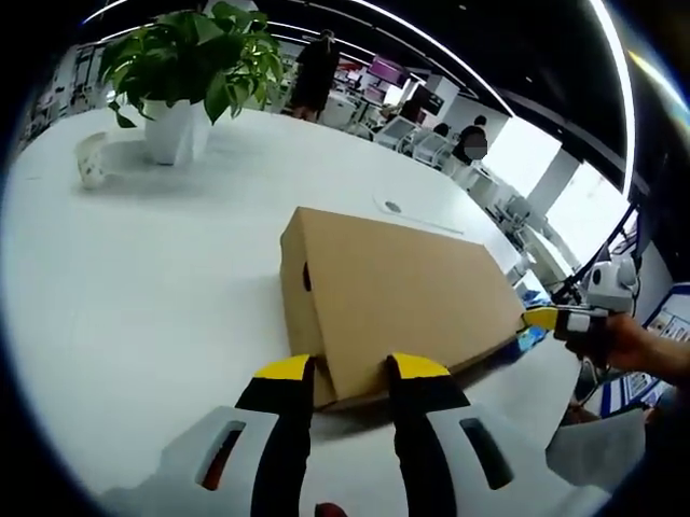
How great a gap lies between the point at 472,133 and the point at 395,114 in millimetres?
1593

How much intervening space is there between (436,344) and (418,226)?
1.253ft

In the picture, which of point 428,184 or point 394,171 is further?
point 428,184

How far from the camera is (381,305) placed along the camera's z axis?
0.144m

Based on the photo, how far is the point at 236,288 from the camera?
0.211 meters

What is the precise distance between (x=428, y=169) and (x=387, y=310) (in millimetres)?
1053

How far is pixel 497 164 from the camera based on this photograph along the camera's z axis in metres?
4.348

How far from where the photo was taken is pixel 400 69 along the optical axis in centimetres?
240.4

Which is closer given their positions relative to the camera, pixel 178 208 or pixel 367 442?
pixel 367 442

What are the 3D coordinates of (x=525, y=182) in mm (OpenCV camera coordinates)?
(3841, -1663, 3824)

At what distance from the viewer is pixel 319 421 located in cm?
15.3

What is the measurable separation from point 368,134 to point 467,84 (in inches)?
187.49

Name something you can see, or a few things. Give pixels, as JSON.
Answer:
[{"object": "white table", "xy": [140, 280]}]

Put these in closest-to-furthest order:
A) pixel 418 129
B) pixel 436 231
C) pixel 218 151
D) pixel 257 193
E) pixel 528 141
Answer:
1. pixel 257 193
2. pixel 218 151
3. pixel 436 231
4. pixel 418 129
5. pixel 528 141

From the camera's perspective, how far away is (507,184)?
4040mm

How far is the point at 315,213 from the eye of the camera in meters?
0.180

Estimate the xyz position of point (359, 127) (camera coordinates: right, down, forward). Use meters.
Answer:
(0.075, -1.602, 2.504)

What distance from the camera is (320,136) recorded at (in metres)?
0.709
